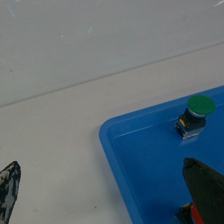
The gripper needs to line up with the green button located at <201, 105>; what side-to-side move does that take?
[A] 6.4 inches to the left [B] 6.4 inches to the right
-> B
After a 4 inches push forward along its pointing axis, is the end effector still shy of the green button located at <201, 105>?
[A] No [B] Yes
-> B
